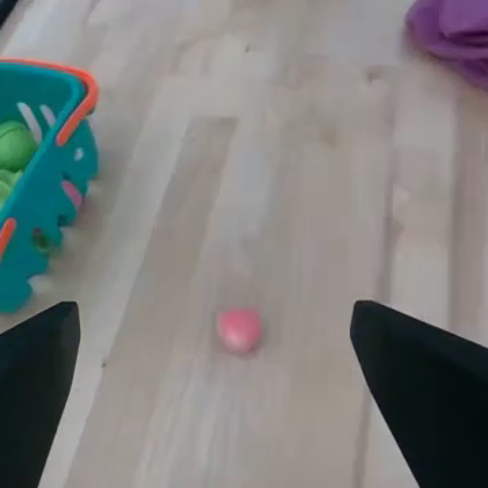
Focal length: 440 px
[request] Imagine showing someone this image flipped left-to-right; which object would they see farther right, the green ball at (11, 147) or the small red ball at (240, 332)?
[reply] The green ball.
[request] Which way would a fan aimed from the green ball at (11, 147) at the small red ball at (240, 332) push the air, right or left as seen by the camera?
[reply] Right.
